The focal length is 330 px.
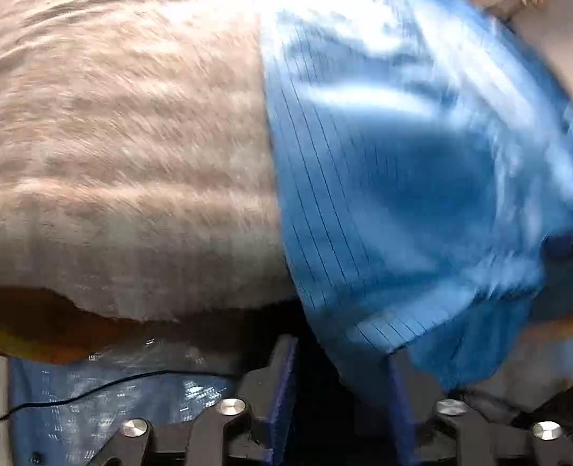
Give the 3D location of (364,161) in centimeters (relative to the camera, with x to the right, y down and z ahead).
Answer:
(3.1, -2.9, 12.7)

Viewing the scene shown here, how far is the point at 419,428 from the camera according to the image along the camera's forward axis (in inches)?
2.47

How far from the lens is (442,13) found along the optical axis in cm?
38.5

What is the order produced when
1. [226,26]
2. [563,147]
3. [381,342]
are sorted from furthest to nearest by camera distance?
1. [563,147]
2. [226,26]
3. [381,342]

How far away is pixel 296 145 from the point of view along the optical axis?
0.128 metres

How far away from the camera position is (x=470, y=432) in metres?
0.056

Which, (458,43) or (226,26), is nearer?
(226,26)

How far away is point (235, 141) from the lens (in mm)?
134

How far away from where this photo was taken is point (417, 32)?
0.253 meters

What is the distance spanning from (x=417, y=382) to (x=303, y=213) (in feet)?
0.226

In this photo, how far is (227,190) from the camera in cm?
12.2

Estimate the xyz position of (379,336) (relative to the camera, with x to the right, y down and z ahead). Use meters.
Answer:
(0.031, 0.035, 0.104)

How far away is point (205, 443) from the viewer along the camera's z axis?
6.2 centimetres

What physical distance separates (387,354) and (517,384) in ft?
2.579

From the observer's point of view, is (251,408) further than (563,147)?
No

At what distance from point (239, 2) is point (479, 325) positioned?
0.867ft

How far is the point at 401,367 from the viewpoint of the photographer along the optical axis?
89mm

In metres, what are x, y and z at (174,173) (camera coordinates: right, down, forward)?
(-0.044, -0.023, 0.120)

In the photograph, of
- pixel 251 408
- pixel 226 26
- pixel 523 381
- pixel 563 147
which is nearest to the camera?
pixel 251 408

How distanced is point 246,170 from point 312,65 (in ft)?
0.262

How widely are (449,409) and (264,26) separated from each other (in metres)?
0.221

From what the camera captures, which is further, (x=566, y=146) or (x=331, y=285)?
(x=566, y=146)
